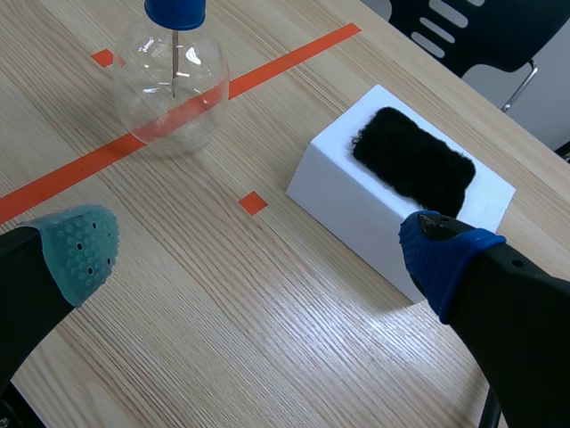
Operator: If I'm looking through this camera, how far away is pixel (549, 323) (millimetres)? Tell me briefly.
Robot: 62 mm, roughly.
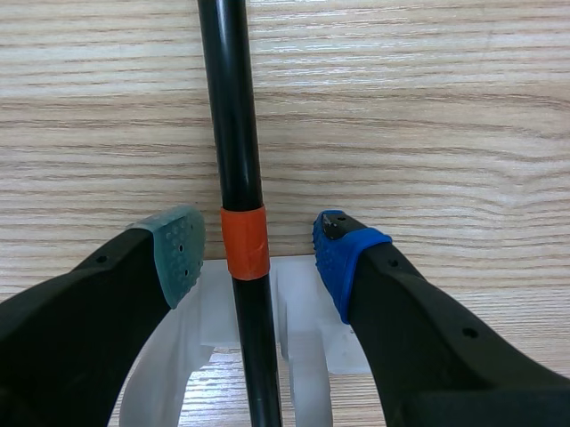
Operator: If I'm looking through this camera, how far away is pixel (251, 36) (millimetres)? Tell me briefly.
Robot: 106 mm, roughly.
